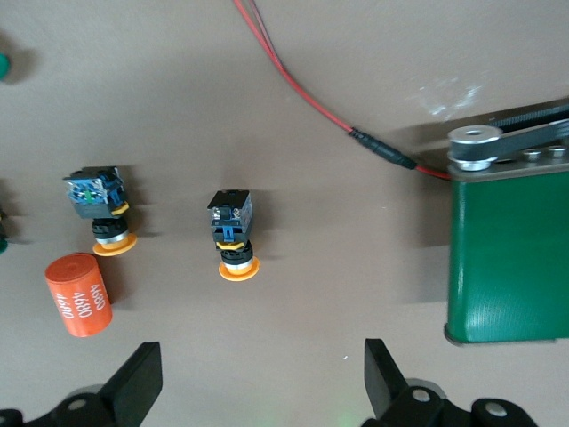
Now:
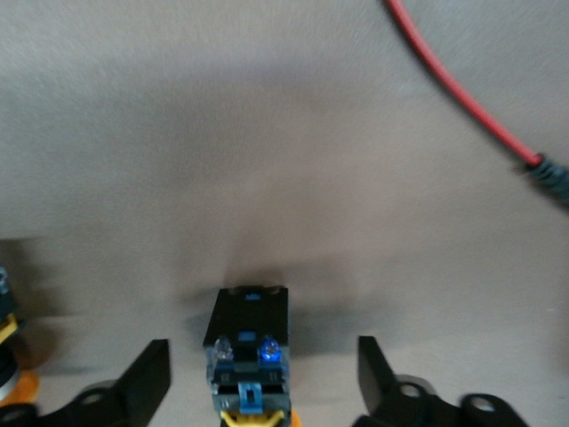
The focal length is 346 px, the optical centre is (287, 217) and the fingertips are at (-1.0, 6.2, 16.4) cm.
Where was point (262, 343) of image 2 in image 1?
[232, 209]
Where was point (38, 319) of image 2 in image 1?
[136, 206]
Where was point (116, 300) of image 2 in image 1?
[171, 196]
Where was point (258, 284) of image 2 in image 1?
[236, 189]
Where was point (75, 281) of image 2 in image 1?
[153, 186]
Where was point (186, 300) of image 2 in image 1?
[203, 197]
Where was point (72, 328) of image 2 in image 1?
[151, 211]
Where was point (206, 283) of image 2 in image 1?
[212, 188]
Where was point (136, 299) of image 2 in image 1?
[180, 196]
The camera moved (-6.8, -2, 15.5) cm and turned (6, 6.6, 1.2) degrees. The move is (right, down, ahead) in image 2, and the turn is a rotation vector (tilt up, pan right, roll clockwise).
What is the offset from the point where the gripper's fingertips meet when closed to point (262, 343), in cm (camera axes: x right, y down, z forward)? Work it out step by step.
Match in image 1: (232, 209)
Lens distortion: small
Corrected for the turn = (232, 209) rotated by (-6, -6.6, -1.2) degrees = (190, 247)
Parallax in y = 247 − 343 = -96 px
Pixels from centre = 247 − 217 = 30 px
Depth = (focal length × move down − pixels from centre × move ahead) / parallax = (346 × (-2) − 30 × 15.5) / (-96) = (-692 − 465) / (-96) = -1157 / (-96) = 12.1 cm
Right of the camera = (x − centre x) × depth / focal length = (262 − 287) × 12.1 / 346 = -0.9 cm
Down from the camera = (y − centre y) × depth / focal length = (343 − 217) × 12.1 / 346 = 4.4 cm
Offset = (right, down, depth) − fingertips = (-0.9, 4.4, 12.1) − (-1.0, 6.2, 16.4) = (0.1, -1.8, -4.3) cm
Would the fingertips close on that exact spot? no
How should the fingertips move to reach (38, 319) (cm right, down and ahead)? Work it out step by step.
Match in image 1: (136, 206)
Lens distortion: small
Corrected for the turn = (136, 206) rotated by (-6, -6.6, -1.2) degrees = (85, 247)
Parallax in y = 247 − 319 = -72 px
Pixels from centre = 247 − 217 = 30 px
Depth = (focal length × move down − pixels from centre × move ahead) / parallax = (346 × (-2) − 30 × 15.5) / (-72) = (-692 − 465) / (-72) = -1157 / (-72) = 16.1 cm
Right of the camera = (x − centre x) × depth / focal length = (38 − 287) × 16.1 / 346 = -11.6 cm
Down from the camera = (y − centre y) × depth / focal length = (319 − 217) × 16.1 / 346 = 4.7 cm
Offset = (right, down, depth) − fingertips = (-11.6, 4.7, 16.1) − (-1.0, 6.2, 16.4) = (-10.6, -1.5, -0.3) cm
Would the fingertips close on that exact spot? no
